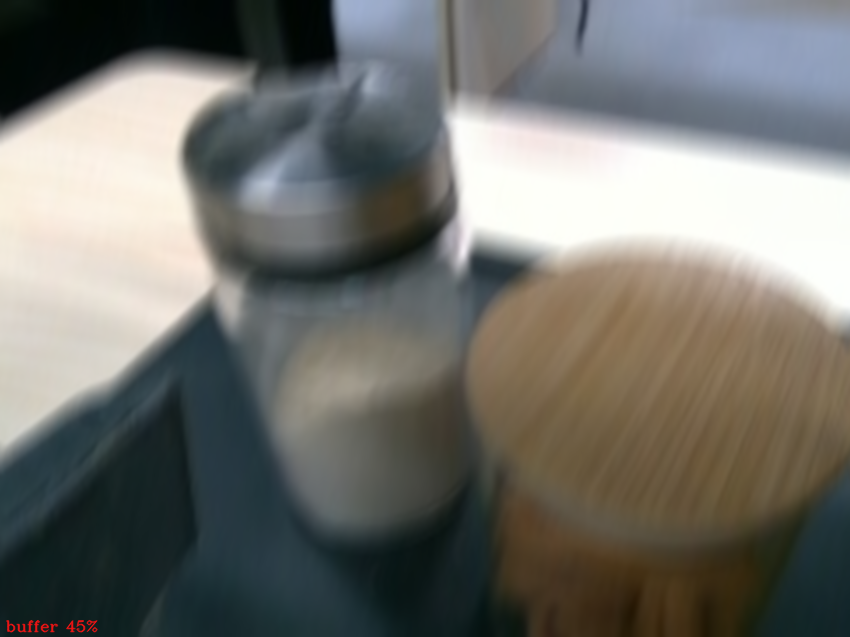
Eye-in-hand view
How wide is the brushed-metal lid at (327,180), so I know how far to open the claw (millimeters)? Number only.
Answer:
53
